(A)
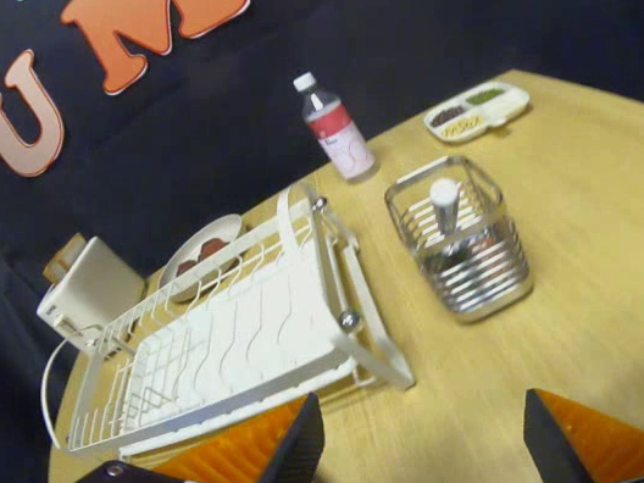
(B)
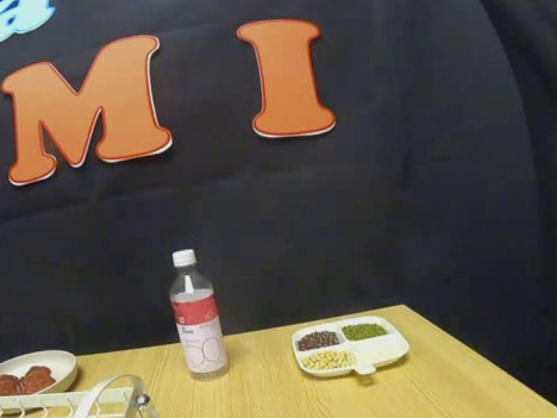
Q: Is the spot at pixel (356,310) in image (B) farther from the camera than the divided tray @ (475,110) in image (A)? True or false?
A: true
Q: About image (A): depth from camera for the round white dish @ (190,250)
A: 739 mm
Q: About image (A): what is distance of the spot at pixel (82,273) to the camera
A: 607 mm
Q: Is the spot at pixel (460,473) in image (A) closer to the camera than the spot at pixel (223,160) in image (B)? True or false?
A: true
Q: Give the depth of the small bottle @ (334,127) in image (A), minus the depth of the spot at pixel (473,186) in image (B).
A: -168 mm
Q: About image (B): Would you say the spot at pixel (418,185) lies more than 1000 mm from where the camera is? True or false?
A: false
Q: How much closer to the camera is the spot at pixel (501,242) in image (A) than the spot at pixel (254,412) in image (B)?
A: 124 mm
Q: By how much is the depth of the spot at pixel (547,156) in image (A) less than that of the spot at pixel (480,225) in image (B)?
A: 316 mm
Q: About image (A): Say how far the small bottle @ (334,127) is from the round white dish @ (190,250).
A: 392 mm
